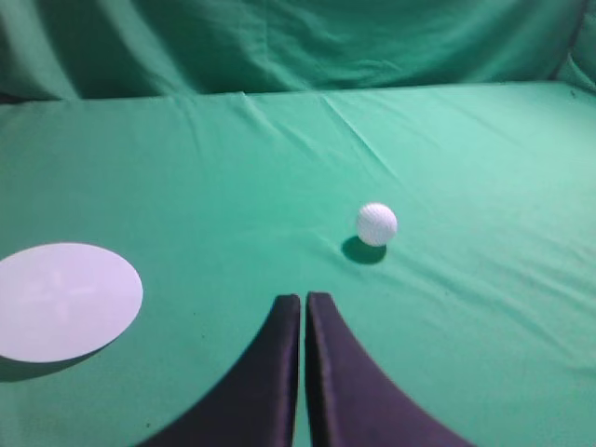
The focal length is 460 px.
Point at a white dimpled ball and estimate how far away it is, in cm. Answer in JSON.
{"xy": [377, 221], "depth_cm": 41.8}
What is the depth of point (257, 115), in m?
0.671
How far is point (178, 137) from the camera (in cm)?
59.6
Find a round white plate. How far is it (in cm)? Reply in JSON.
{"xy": [71, 297], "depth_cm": 35.2}
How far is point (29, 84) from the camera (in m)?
0.631
